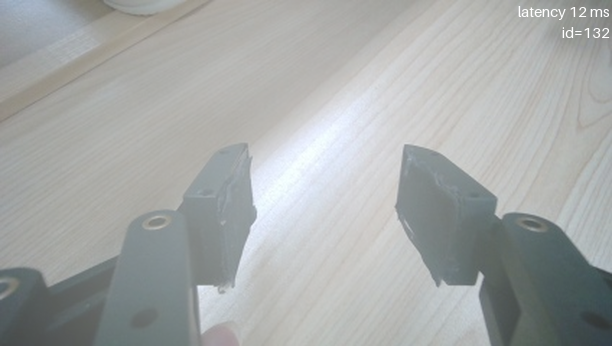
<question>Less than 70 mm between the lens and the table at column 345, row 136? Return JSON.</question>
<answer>{"estimate": false}</answer>
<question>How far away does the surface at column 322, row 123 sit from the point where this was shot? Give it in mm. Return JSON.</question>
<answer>{"estimate_mm": 170}</answer>
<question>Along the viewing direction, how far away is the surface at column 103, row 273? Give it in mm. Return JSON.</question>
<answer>{"estimate_mm": 71}</answer>
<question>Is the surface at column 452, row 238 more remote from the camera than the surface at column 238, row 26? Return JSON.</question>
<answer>{"estimate": false}</answer>
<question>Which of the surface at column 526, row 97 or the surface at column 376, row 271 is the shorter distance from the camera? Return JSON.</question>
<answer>{"estimate": "surface at column 376, row 271"}</answer>
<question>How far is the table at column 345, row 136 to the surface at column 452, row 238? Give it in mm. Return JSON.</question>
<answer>{"estimate_mm": 98}</answer>
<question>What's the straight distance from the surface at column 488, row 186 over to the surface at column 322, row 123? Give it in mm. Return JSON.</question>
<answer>{"estimate_mm": 92}</answer>
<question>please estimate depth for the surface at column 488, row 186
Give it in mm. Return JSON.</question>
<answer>{"estimate_mm": 161}</answer>
